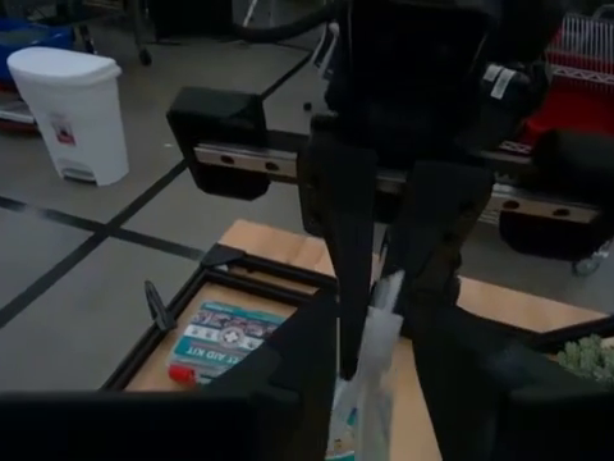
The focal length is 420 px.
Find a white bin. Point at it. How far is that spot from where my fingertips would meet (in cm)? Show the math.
Where the fingertips would meet: pixel (374, 306), depth ≈ 11.0 cm
White bin: pixel (65, 78), depth ≈ 186.0 cm
Ahead = object depth - fingertip depth = 186.0 - 11.0 = 175.0 cm
Right of the fingertips ≈ -123.9 cm
Down from the fingertips ≈ -72.5 cm
Total distance = √(ahead² + right² + down²) = √(175.0² + (-123.9)² + (-72.5)²) = 226.3 cm
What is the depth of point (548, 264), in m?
2.150
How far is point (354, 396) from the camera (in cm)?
13.8
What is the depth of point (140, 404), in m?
0.034
